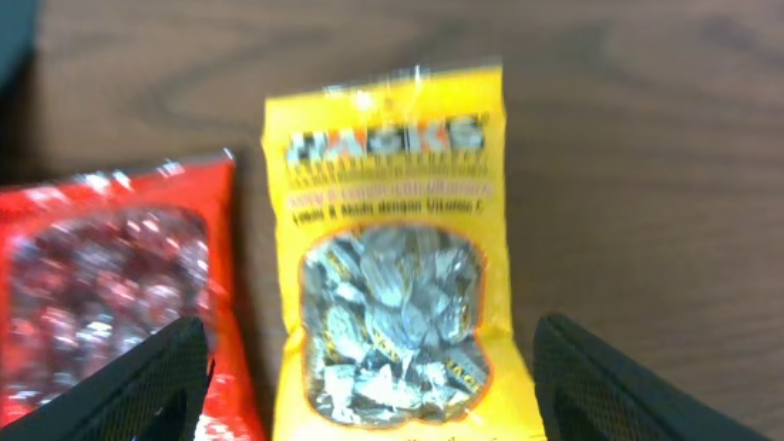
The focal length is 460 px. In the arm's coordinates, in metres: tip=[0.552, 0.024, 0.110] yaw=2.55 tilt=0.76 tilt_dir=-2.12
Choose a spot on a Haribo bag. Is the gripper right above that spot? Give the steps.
Haribo bag: pixel (403, 369)
Where the gripper would land: (372, 348)
Gap right in the image: about 0.012 m
Gap up in the image: about -0.007 m
Image right, in the arm's axes = (cos(yaw), sin(yaw)) = (cos(2.55), sin(2.55)) = (-0.830, 0.558)
Image up, in the arm's axes = (-sin(yaw), cos(yaw)) = (-0.558, -0.830)
Move = gap right * image right + gap up * image up = 0.012 * (-0.830, 0.558) + (-0.007) * (-0.558, -0.830) = (-0.006, 0.013) m
Target = tip + move = (0.552, 0.024) + (-0.006, 0.013) = (0.546, 0.037) m
Distance to move = sqrt((-0.006)^2 + 0.013^2) = 0.014 m
Lined up (within 0.02 m)? 0.014 < 0.02, so yes
